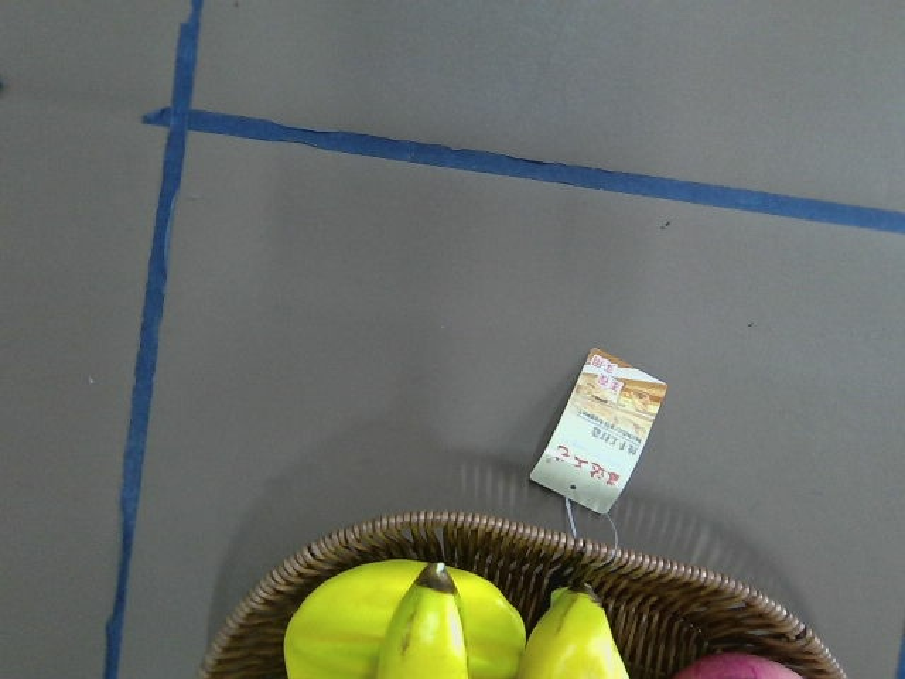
Input: Does the paper tag need to be pushed right or left to be horizontally centred in the photo?
Output: left
Input: How far should the paper tag at (591, 453) move left/right, up/down and forward/back, in the camera's frame, to reach where the basket at (673, 611) is? Use cm.
Output: right: 3.9 cm, down: 7.6 cm and back: 0.2 cm
Input: From this view, does the paper tag appear narrower than 9 cm? (yes/no)
Output: yes
